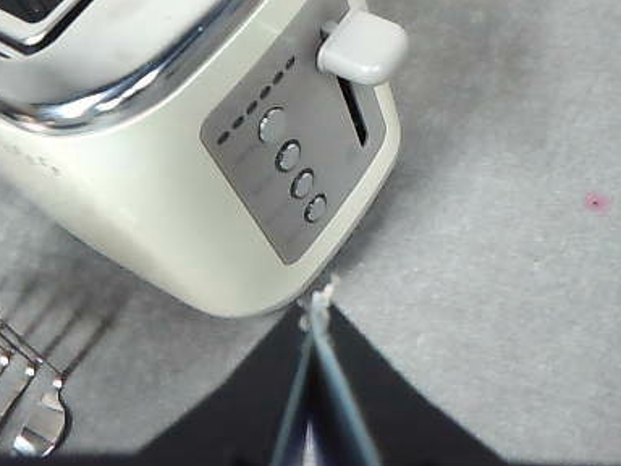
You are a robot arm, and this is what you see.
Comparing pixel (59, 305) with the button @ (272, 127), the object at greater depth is pixel (59, 305).
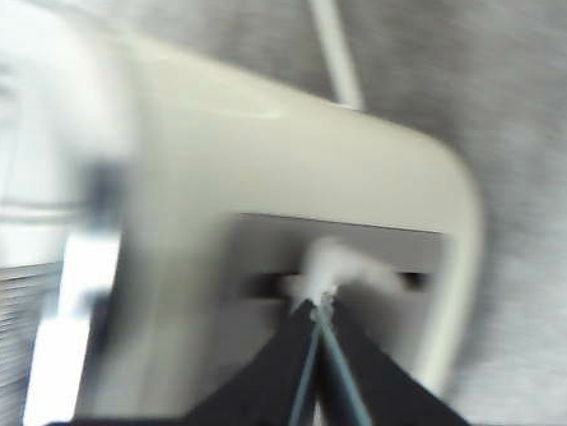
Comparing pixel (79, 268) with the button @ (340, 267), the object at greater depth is the button @ (340, 267).
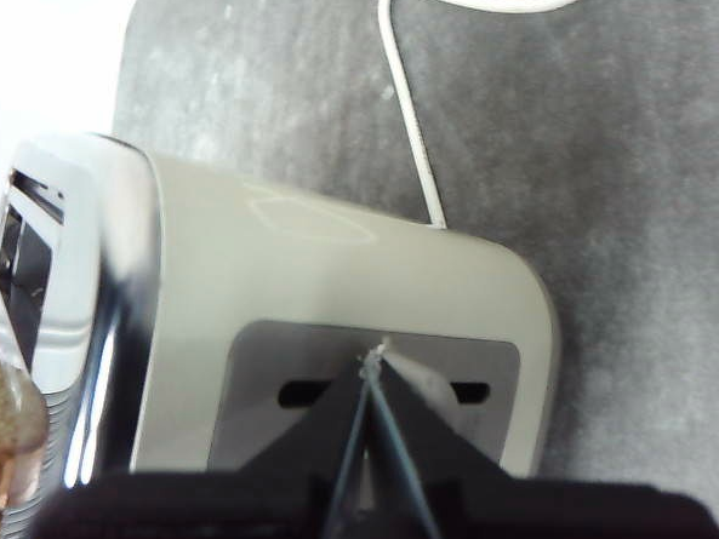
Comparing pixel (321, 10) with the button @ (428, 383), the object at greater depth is pixel (321, 10).
